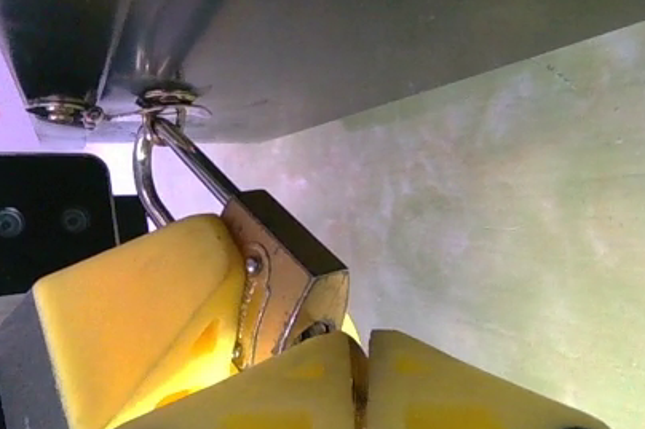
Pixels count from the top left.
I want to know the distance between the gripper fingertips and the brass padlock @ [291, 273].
about 1.7 cm
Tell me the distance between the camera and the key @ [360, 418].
about 6.8 cm
